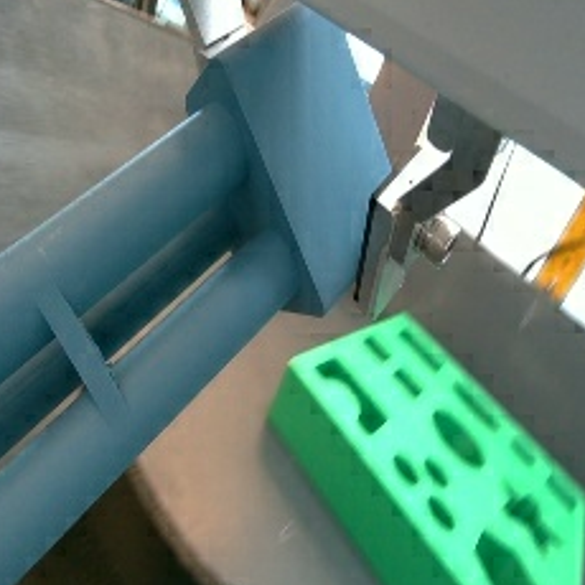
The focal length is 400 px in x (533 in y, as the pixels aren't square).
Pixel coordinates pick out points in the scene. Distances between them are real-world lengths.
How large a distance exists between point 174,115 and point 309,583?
1.327 feet

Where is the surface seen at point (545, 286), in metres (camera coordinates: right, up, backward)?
(0.325, 0.006, -0.513)

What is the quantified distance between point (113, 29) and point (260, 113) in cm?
35.7

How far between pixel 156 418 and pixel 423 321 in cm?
44.5

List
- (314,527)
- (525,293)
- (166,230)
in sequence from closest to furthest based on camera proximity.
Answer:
(166,230) < (314,527) < (525,293)

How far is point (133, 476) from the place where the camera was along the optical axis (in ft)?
0.610

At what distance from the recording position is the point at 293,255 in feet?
0.591

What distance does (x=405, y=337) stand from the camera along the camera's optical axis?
46.8 centimetres

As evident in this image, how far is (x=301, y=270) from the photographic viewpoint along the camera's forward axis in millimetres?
182

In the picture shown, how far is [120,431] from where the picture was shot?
0.144 m

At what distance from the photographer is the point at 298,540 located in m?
0.277

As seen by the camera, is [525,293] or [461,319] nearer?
[525,293]

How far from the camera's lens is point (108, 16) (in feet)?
1.384

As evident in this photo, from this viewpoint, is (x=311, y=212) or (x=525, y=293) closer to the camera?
(x=311, y=212)

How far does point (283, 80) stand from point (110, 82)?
32.7cm

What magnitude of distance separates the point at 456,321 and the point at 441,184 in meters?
0.400

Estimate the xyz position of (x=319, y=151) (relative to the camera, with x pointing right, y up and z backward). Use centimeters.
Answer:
(1.2, 4.7, -17.6)

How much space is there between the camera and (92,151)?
387mm

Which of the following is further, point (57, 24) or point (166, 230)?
point (57, 24)

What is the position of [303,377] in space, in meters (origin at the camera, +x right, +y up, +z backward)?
(0.009, -0.051, -0.317)

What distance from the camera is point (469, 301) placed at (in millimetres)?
508

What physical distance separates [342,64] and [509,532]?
0.944ft

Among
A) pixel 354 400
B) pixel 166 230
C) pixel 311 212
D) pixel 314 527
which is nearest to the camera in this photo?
pixel 166 230
